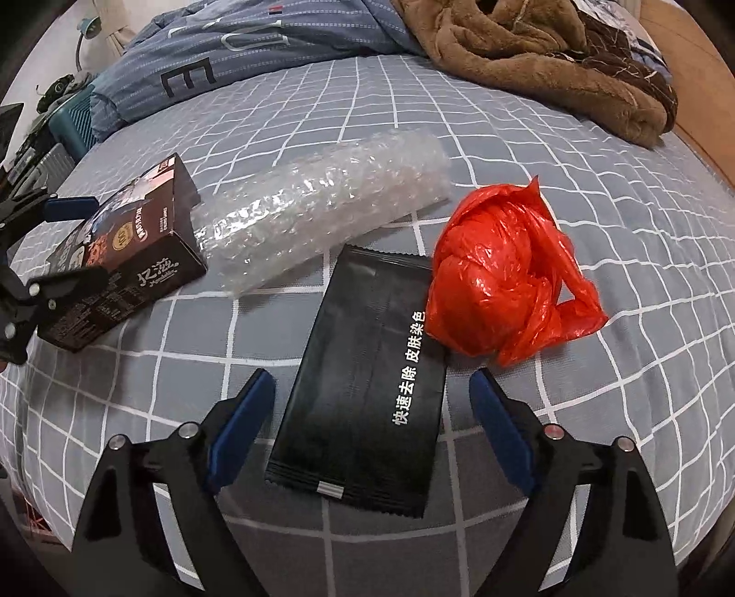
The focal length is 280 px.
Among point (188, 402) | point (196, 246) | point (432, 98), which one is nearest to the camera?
point (188, 402)

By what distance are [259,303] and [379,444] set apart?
0.289 feet

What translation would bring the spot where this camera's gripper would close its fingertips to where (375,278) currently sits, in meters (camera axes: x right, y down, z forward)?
(-0.001, -0.047, 0.005)

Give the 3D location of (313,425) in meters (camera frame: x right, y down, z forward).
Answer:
(-0.023, 0.048, 0.098)

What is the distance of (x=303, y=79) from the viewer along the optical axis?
389 mm

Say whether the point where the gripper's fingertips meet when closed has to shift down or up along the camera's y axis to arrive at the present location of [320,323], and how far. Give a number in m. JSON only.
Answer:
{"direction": "up", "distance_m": 0.026}

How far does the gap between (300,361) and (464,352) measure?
0.224ft

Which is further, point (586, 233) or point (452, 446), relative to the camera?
point (586, 233)

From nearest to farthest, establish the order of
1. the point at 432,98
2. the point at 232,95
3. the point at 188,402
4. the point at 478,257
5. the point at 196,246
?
1. the point at 478,257
2. the point at 188,402
3. the point at 196,246
4. the point at 432,98
5. the point at 232,95

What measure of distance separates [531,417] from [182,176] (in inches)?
8.99

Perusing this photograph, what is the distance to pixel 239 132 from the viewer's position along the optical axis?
264 mm

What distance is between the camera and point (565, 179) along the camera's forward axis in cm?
18.3

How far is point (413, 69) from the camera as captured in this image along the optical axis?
1.302 feet

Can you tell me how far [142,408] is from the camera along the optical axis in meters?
0.106

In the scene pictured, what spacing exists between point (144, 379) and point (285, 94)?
429 mm

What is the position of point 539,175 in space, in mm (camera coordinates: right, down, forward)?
(132, -99, 183)

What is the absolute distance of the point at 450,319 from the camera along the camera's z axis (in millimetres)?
89

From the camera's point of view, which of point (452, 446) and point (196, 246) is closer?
point (452, 446)

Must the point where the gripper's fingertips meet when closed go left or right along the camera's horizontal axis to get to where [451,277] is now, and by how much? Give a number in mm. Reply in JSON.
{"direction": "right", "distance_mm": 23}

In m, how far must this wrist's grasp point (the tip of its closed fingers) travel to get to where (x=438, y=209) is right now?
0.102

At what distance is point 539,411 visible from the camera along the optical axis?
99 millimetres

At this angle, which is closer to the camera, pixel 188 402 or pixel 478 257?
pixel 478 257

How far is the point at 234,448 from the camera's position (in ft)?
0.231

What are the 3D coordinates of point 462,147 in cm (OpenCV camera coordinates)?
(7.3, -12.6, 20.3)

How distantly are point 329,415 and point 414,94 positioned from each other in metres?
0.379

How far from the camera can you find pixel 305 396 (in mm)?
104

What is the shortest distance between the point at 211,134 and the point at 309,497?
392 mm
